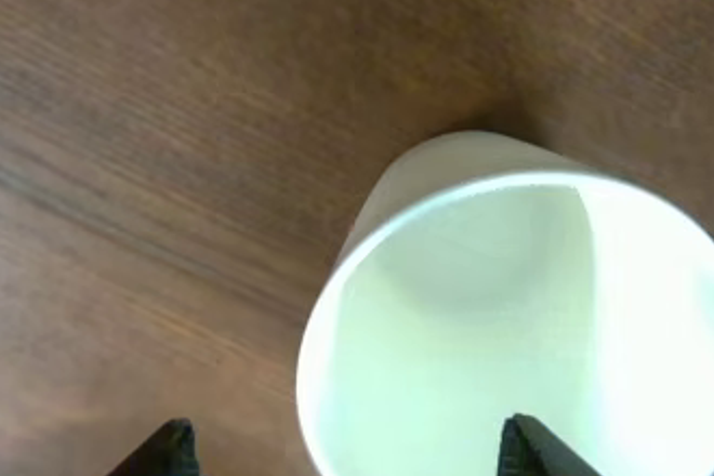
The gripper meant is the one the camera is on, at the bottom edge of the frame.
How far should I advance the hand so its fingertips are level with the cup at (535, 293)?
Roughly 9.4 cm
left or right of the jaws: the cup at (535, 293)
Right
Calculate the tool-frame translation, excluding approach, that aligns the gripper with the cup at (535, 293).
5.0 cm right, then 3.5 cm down
